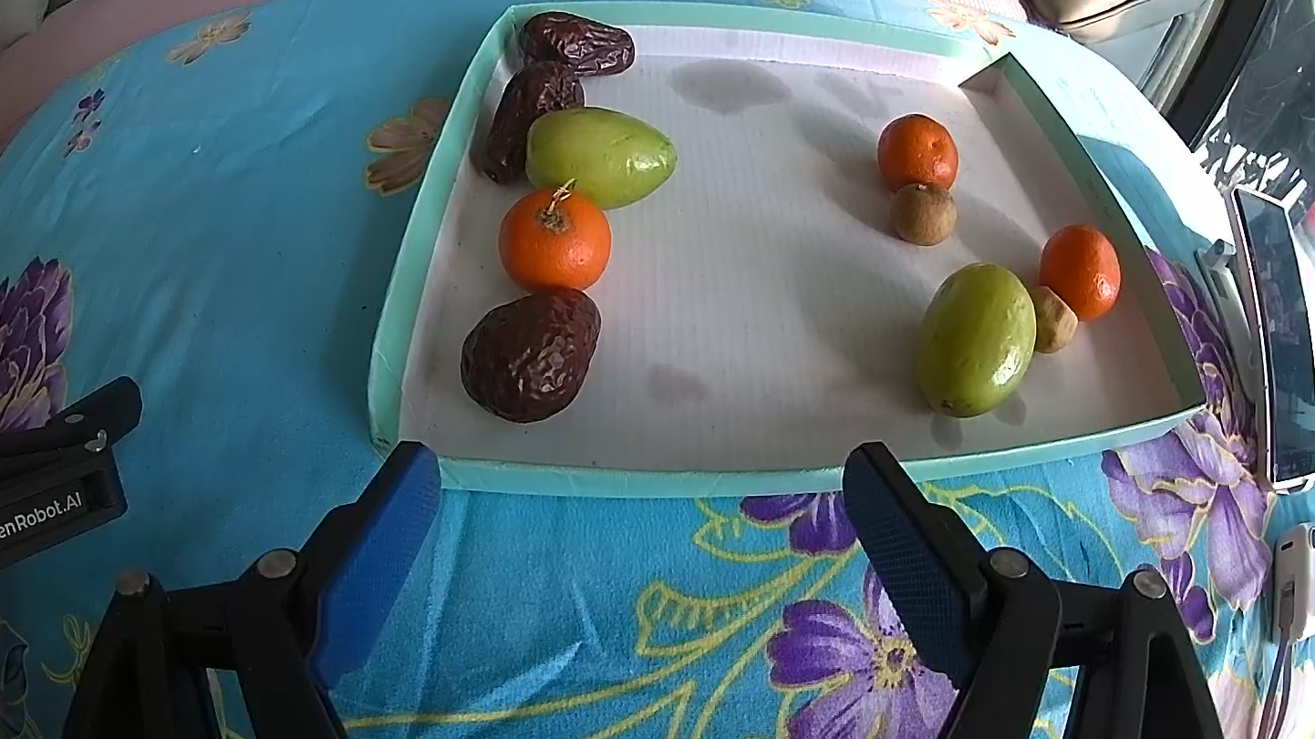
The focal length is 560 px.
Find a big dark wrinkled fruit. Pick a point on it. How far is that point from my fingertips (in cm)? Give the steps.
Where the fingertips would meet: pixel (642, 450), depth ≈ 12.9 cm
Big dark wrinkled fruit: pixel (526, 359), depth ≈ 14.2 cm
Ahead = object depth − fingertip depth = 14.2 − 12.9 = 1.3 cm
Right of the fingertips ≈ -3.0 cm
Down from the fingertips ≈ -2.0 cm
Distance = √(ahead² + right² + down²) = √(1.3² + (-3.0)² + (-2.0)²) = 3.8 cm
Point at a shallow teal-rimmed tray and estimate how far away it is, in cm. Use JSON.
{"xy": [759, 297], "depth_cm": 18.9}
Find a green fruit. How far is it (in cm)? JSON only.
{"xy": [977, 333], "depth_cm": 14.3}
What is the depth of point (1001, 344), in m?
0.140
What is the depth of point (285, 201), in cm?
21.9
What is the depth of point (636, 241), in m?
0.202
